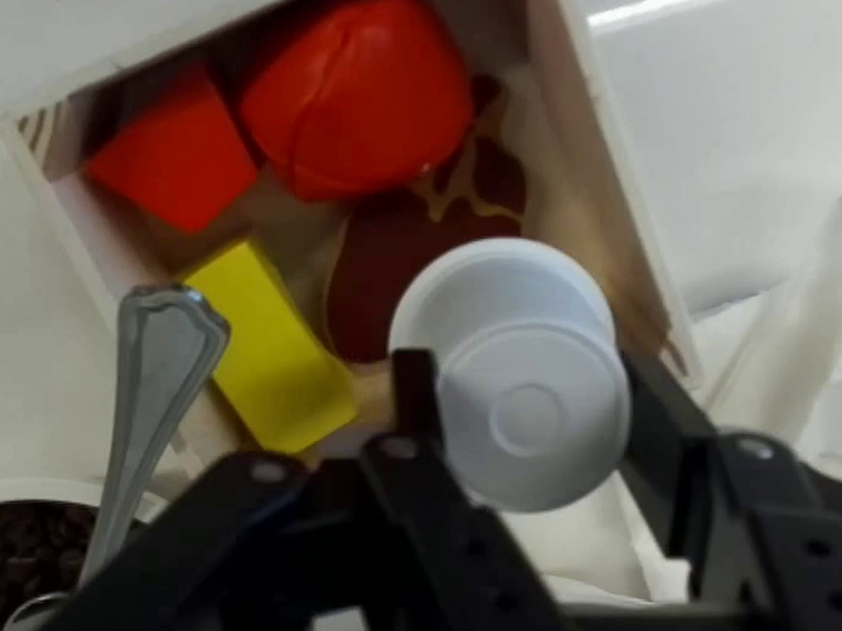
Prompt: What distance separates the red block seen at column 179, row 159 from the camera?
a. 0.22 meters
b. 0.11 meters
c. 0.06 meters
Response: a

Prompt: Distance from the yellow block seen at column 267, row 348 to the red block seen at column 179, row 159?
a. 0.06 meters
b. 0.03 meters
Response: a

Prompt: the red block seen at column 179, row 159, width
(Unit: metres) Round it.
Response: 0.03 meters

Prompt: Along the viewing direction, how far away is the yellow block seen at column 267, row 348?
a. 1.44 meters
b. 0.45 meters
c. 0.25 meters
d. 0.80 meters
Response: c

